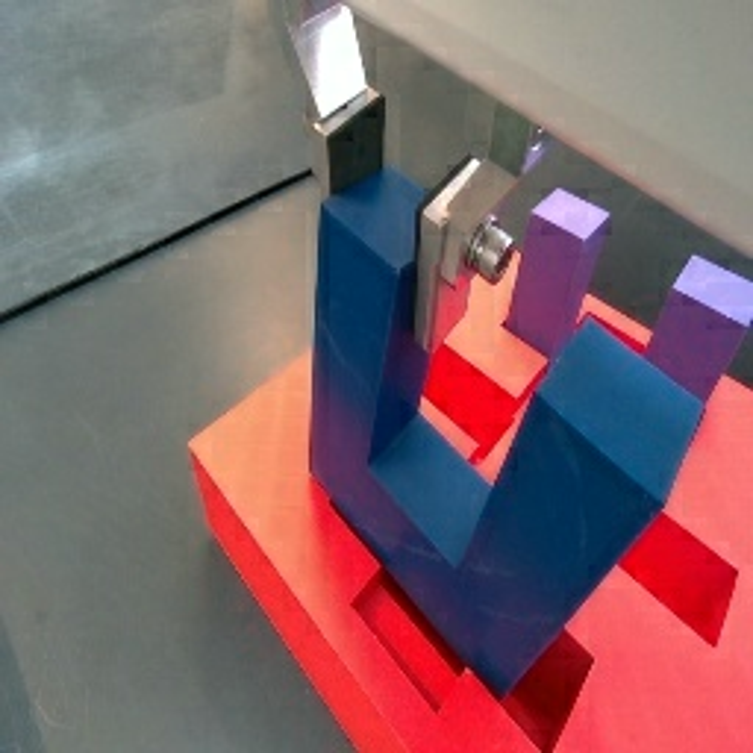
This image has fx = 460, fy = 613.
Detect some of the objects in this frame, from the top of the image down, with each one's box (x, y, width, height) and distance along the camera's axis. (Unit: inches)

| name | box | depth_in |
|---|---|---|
| purple block | [506, 188, 103, 168] | 8.8 |
| purple block | [647, 256, 106, 144] | 7.7 |
| red board with slots | [191, 276, 562, 477] | 6.4 |

